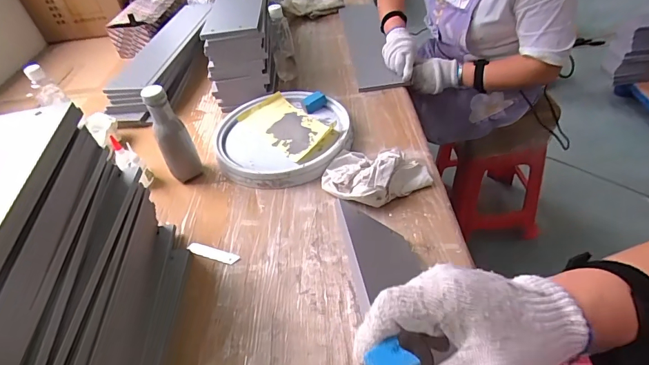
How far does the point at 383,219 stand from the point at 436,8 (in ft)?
2.27

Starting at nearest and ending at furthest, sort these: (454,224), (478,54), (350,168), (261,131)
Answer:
(454,224) → (350,168) → (261,131) → (478,54)

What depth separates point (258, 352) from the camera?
1.744 ft

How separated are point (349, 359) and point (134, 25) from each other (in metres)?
1.26

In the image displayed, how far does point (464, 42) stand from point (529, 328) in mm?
957

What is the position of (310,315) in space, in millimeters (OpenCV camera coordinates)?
(-20, 193, 563)

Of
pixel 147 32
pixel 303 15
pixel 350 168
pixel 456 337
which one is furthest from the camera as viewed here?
pixel 303 15

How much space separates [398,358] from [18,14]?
2.25 m

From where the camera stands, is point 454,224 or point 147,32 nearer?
point 454,224

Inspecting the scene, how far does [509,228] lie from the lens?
1.54 meters

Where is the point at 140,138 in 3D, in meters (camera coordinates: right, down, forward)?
(-0.456, -0.109, 0.962)

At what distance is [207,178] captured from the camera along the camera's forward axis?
0.85 meters

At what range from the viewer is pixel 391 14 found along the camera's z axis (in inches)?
43.43

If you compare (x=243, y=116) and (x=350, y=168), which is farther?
(x=243, y=116)

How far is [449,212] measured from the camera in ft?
2.23

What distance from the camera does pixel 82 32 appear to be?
1.51 meters

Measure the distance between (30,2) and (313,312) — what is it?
164.3 cm

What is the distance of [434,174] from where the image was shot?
0.74m

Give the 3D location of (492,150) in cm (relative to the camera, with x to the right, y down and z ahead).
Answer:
(56.1, -10.9, 129.9)

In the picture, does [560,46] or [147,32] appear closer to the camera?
[560,46]

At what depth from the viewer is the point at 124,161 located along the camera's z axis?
0.82m

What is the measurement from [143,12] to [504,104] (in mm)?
1199

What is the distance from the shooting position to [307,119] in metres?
0.90
